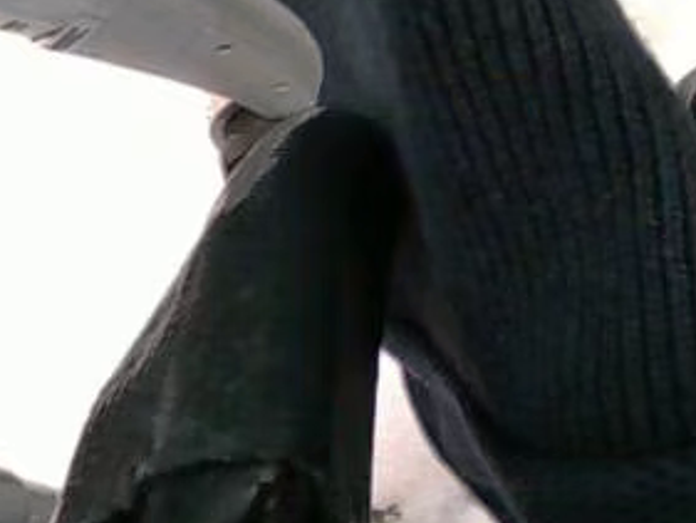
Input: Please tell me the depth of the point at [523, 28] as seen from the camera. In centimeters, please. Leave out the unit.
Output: 6.3
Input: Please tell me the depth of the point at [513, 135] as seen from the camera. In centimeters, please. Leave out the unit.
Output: 6.5
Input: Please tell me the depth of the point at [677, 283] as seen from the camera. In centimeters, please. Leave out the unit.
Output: 6.4
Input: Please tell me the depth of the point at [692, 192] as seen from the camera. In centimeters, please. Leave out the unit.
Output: 6.3
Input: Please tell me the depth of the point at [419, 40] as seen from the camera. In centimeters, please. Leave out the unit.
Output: 6.5
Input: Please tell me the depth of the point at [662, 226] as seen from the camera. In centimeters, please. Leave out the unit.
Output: 6.4
